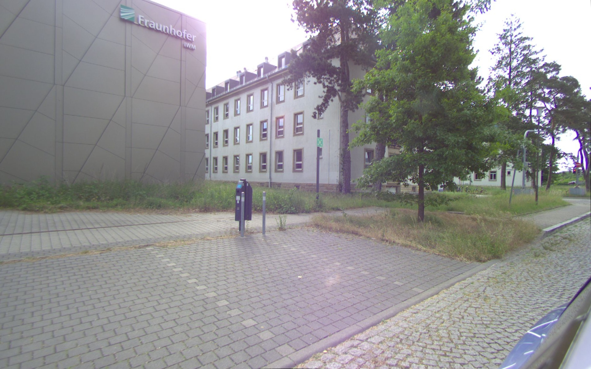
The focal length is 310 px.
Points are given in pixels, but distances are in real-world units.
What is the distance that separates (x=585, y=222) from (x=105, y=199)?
62.4 feet

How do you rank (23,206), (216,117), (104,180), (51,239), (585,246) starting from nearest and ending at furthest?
(51,239), (585,246), (23,206), (104,180), (216,117)

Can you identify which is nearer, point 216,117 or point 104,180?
point 104,180

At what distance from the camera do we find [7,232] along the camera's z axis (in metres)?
7.13

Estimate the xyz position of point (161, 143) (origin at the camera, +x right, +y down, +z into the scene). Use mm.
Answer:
(-6931, -1926, 16281)

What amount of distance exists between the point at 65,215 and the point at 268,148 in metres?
24.4

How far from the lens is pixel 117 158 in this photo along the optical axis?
15.0 m

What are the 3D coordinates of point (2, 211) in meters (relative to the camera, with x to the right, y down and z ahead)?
(-9.39, 0.96, 9.95)

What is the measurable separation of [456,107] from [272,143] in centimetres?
2390

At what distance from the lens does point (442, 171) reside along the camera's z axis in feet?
28.5

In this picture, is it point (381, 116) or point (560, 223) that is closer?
point (381, 116)

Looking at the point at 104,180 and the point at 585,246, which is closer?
the point at 585,246

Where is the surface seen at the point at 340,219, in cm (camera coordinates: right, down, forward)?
(156, 118, 983)

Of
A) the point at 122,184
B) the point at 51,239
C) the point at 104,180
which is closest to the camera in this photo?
the point at 51,239

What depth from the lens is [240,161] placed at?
37633mm

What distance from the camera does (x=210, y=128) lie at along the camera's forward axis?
1734 inches

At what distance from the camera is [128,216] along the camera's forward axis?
10.1 m

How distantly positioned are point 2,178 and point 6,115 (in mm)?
2464

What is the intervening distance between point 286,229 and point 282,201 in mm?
4032

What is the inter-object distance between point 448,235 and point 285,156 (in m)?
24.4

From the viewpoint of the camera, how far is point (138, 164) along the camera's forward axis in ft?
51.2

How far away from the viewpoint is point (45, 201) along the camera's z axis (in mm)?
10769

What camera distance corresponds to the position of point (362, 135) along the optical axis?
9996mm
